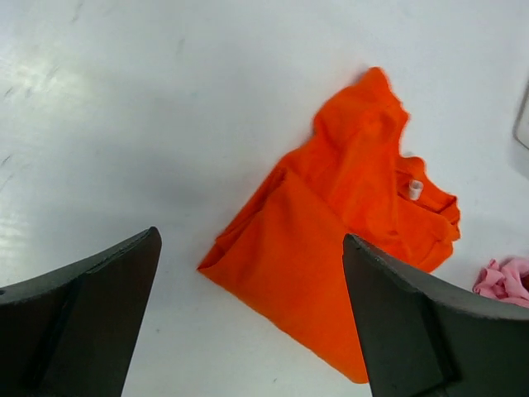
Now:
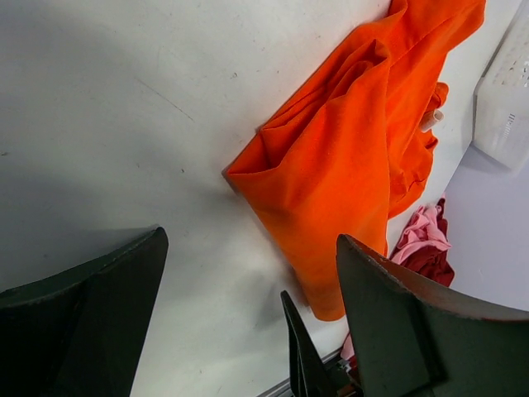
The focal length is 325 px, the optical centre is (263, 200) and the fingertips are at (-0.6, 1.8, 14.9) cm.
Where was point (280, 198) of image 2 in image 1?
[228, 282]
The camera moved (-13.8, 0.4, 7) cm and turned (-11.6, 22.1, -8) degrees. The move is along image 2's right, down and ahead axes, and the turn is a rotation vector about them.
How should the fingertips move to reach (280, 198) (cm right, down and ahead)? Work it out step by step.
In image 1: (228, 282)
Lens distortion: small
Corrected for the turn = (228, 282) rotated by (11.6, -22.1, 8) degrees = (84, 204)
Disparity in x = 84 − 280 = -196 px
Pixels from centre = 84 − 263 = -179 px
Depth = (focal length × move right − pixels from centre × move ahead) / disparity = (325 × (-13.8) − (-179) × 7) / (-196) = (-4485 − (-1253)) / (-196) = -3232 / (-196) = 16.5 cm
Right of the camera = (x − centre x) × depth / focal length = (280 − 263) × 16.5 / 325 = 0.9 cm
Down from the camera = (y − centre y) × depth / focal length = (198 − 200) × 16.5 / 325 = -0.1 cm
Offset = (right, down, depth) − fingertips = (0.9, -0.1, 16.5) − (-0.6, 1.8, 14.9) = (1.5, -1.9, 1.6) cm
Is that point where the fingertips would close? no
